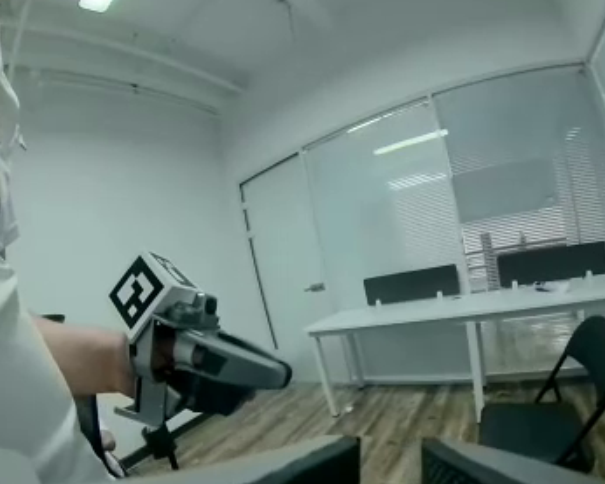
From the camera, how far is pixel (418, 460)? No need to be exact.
1.0 metres

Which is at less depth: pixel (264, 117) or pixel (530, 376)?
Pixel (530, 376)

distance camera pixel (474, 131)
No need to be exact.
1.7 metres

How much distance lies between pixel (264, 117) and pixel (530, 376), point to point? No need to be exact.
3.6 metres

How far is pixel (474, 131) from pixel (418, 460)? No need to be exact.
2.3 metres

